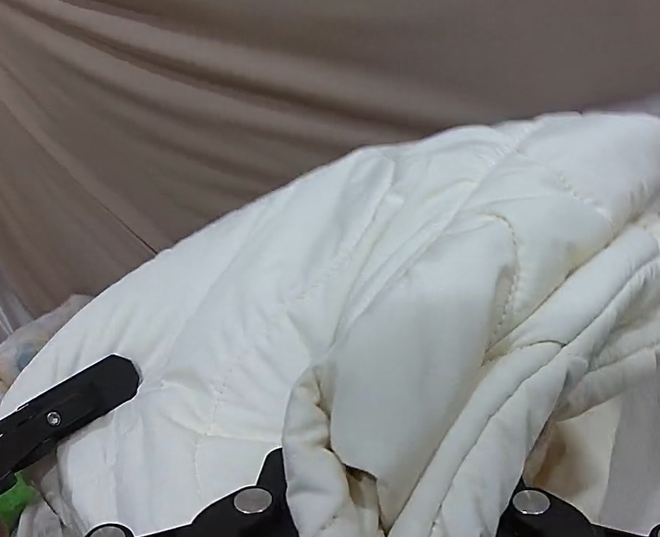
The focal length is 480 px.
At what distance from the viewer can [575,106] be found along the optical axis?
543 mm

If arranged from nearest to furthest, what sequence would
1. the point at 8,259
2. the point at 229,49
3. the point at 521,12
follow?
the point at 521,12, the point at 229,49, the point at 8,259

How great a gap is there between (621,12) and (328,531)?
2.036 ft

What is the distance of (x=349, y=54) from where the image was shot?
1.833 feet

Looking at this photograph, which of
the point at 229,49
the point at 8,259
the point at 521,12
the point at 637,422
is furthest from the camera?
the point at 8,259

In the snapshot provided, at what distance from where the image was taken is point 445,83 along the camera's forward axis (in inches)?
22.15

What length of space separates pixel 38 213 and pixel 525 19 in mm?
934

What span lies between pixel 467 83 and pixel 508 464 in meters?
0.573

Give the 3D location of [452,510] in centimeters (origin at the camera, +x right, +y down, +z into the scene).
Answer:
(1.8, 3.8, 6.7)

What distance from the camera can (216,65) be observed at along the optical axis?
0.595 metres

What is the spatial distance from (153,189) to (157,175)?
0.033 metres

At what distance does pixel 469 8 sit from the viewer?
49.0 centimetres

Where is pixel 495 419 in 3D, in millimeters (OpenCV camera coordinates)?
(27, 25, 73)

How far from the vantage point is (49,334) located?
0.868 meters

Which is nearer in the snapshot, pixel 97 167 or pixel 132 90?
pixel 132 90

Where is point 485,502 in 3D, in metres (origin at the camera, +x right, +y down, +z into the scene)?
(0.024, 0.037, 0.067)

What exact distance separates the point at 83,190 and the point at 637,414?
0.903 meters

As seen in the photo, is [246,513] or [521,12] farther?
[521,12]

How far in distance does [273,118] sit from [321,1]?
0.181m

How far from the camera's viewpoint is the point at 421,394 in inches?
2.97

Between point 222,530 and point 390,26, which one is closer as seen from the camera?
point 222,530

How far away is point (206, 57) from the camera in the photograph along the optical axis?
590 millimetres

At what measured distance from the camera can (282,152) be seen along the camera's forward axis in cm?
67.4
